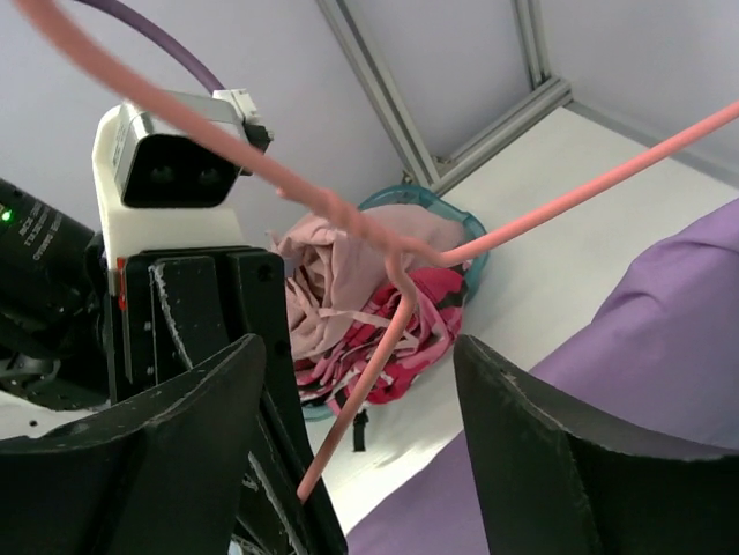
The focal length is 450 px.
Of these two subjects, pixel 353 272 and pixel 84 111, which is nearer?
pixel 353 272

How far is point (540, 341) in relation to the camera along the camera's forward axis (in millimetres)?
573

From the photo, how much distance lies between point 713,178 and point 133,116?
0.693 meters

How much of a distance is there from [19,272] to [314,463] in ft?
0.529

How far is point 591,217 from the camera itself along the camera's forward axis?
0.637 meters

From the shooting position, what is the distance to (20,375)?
0.265 meters

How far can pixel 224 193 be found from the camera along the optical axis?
0.197 meters

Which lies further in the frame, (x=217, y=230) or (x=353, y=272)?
(x=353, y=272)

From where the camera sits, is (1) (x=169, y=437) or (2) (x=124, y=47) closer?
(1) (x=169, y=437)

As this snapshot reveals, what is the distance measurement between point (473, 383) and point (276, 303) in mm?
98

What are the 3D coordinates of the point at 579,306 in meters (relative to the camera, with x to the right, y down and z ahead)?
(0.268, 0.033, 0.575)

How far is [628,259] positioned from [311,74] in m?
0.493

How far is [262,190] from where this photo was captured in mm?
706

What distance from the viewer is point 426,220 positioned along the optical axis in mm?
575

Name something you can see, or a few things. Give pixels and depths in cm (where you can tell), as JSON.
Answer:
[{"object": "hanger", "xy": [577, 194]}, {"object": "trousers", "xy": [658, 335]}, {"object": "teal basket", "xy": [453, 215], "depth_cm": 64.7}]

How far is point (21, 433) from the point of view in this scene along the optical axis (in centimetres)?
43.1

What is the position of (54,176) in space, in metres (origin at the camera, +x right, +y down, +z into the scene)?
(-0.401, -0.134, 0.570)

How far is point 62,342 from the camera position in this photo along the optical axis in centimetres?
23.8
